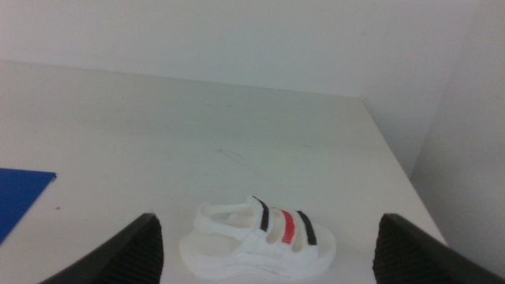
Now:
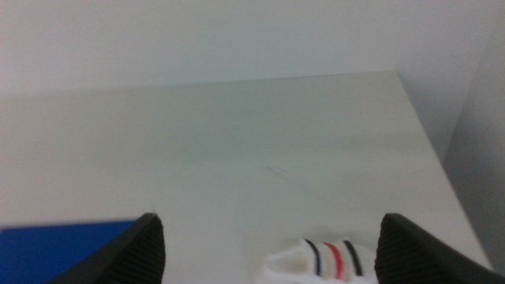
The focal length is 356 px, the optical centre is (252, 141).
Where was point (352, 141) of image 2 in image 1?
[315, 139]
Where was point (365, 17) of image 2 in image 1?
[341, 36]
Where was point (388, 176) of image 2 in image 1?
[350, 171]
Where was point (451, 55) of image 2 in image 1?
[415, 94]
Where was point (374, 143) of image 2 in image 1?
[337, 144]
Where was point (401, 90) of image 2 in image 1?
[366, 112]
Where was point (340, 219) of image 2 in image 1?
[295, 198]
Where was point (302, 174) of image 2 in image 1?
[259, 156]
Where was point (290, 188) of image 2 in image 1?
[244, 164]
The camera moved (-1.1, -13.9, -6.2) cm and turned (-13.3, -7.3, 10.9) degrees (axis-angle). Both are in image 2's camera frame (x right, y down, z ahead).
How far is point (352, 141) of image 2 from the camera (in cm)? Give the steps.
In image 1: (315, 139)
Lens distortion: small
Without the rotation = (315, 139) rotated by (13.3, 7.3, -10.9) degrees = (356, 36)
Parallax in y = 36 - 141 = -105 px
Pixels from centre = 36 - 141 = -105 px
Depth = (focal length × move down - pixels from centre × move ahead) / parallax = (356 × (-13.9) - (-105) × (-6.2)) / (-105) = (-4948.4 - 651) / (-105) = -5599.4 / (-105) = 53.3 cm
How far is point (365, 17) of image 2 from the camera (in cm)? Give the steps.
In image 1: (341, 36)
Lens distortion: small
Without the rotation = (341, 36) rotated by (13.3, 7.3, -10.9) degrees = (370, -92)
Parallax in y = -92 - 17 = -109 px
Pixels from centre = -92 - 141 = -233 px
Depth = (focal length × move down - pixels from centre × move ahead) / parallax = (356 × (-13.9) - (-233) × (-6.2)) / (-109) = (-4948.4 - 1444.6) / (-109) = -6393 / (-109) = 58.7 cm
